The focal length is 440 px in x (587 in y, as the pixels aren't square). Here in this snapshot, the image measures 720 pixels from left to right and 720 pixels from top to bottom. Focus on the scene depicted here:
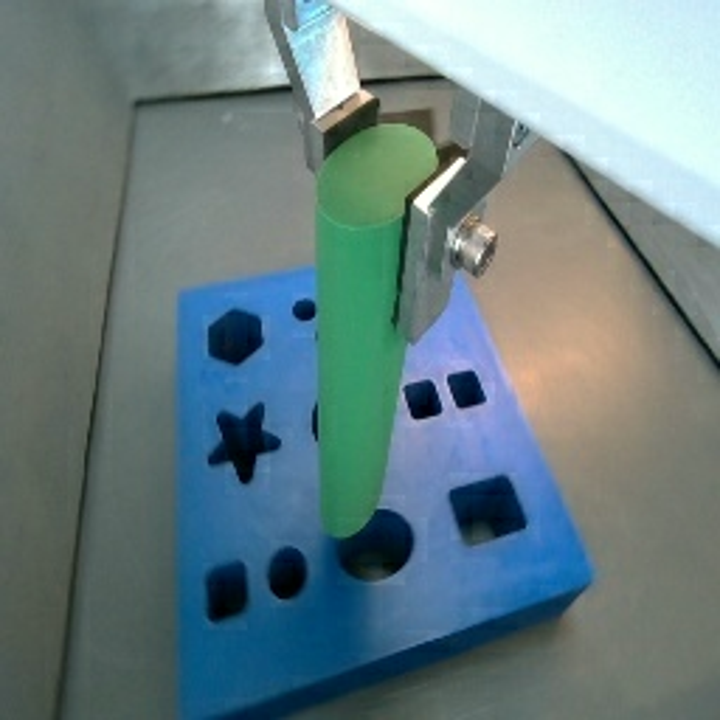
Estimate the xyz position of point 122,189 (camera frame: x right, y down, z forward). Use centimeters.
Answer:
(-26.0, -14.7, 49.5)

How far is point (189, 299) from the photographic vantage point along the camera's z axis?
1.130 ft

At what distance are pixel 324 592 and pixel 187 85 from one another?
55.6 centimetres

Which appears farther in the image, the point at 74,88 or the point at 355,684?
the point at 74,88

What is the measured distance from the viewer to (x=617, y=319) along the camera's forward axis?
1.394 feet

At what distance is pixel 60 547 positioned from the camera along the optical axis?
11.11 inches

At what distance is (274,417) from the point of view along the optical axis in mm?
295

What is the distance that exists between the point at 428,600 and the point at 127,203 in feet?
1.441

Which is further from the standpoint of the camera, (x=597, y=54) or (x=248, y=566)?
(x=248, y=566)

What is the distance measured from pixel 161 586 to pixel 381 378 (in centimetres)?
21.4

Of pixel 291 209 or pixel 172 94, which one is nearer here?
pixel 291 209

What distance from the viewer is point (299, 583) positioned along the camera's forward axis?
272 mm

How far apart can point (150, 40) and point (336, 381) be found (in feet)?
2.045

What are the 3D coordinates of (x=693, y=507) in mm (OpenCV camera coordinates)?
(259, 82, 330)

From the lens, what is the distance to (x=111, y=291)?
416mm

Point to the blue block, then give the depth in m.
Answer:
(510, 577), 0.249 m

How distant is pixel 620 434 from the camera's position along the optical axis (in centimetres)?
36.0

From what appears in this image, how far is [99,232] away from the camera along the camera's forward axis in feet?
1.422
